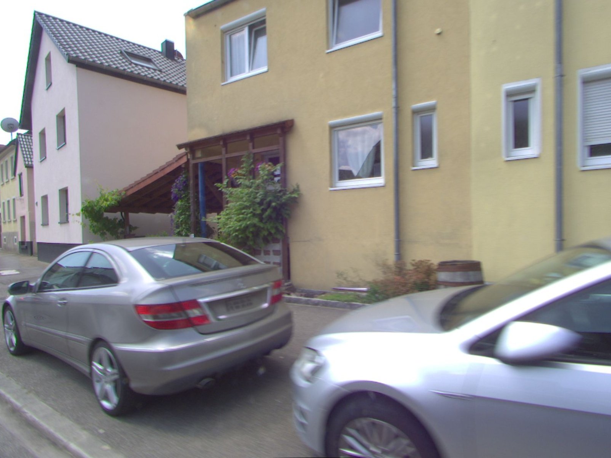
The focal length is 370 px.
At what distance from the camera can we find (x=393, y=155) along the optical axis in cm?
699

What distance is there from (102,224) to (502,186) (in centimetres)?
1185

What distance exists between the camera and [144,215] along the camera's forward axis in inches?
566

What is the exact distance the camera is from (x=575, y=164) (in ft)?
18.0

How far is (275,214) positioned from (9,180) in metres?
30.0

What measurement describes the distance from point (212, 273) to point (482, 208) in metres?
4.83

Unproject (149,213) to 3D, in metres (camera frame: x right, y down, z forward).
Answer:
(-5.92, -0.55, 14.52)

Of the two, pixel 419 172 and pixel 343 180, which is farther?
pixel 343 180

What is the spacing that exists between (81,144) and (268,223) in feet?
28.7

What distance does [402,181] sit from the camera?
6.91m

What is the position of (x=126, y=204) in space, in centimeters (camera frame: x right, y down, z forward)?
(-610, -80, 1305)

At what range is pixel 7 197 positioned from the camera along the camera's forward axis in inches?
1155

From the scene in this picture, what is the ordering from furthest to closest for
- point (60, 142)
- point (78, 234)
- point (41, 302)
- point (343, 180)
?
point (60, 142)
point (78, 234)
point (343, 180)
point (41, 302)

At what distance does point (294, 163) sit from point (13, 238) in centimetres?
2954

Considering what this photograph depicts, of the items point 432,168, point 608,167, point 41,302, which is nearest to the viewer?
point 41,302

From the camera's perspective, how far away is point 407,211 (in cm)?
688

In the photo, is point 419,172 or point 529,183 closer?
point 529,183

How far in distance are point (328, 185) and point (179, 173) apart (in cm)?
533

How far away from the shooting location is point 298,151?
8.22 meters

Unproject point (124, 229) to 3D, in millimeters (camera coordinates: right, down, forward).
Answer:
(-6543, 4, 13804)

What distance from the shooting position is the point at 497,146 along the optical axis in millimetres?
6033

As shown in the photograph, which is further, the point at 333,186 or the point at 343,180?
the point at 343,180

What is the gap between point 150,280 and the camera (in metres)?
3.07
